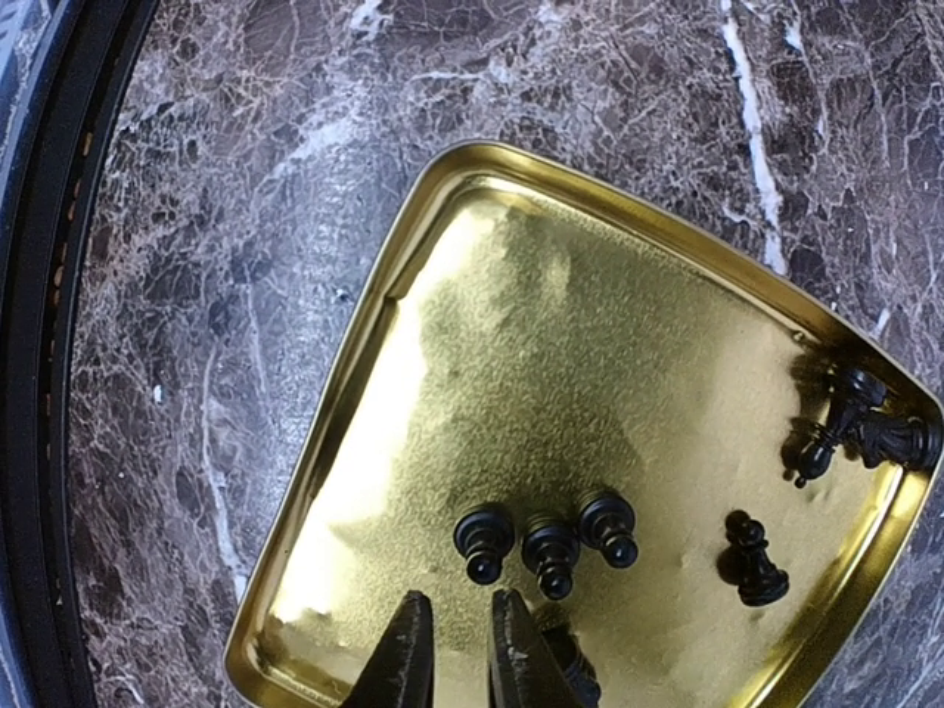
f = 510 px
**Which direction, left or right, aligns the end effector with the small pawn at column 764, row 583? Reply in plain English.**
The lateral correction needed for the small pawn at column 764, row 583 is to the right.

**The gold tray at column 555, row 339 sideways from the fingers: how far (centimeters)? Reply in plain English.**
The lateral move that lines the hand up with the gold tray at column 555, row 339 is 2.3 centimeters right.

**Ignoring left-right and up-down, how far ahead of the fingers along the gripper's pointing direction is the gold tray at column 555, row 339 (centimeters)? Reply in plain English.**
Ignoring sideways offset, the gold tray at column 555, row 339 is ahead of the fingertips along the tool axis by 5.2 centimeters.

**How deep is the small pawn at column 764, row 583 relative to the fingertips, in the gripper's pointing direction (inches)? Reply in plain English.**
To be level with the small pawn at column 764, row 583, the gripper must still advance 0.6 inches.

